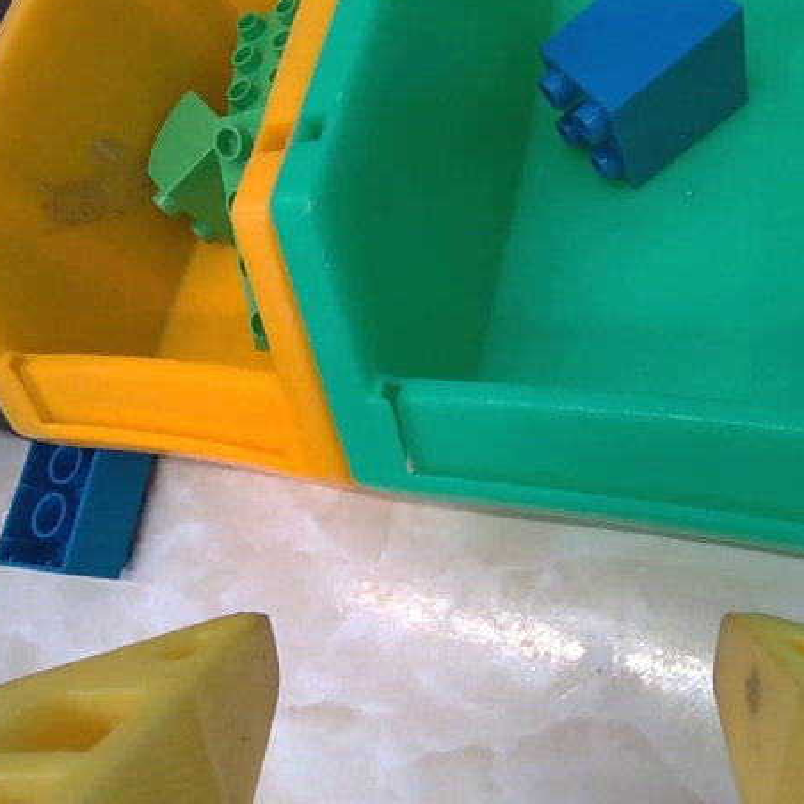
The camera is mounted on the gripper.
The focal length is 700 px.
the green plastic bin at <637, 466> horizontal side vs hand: Right.
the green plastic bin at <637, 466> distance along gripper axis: 3.9 cm.
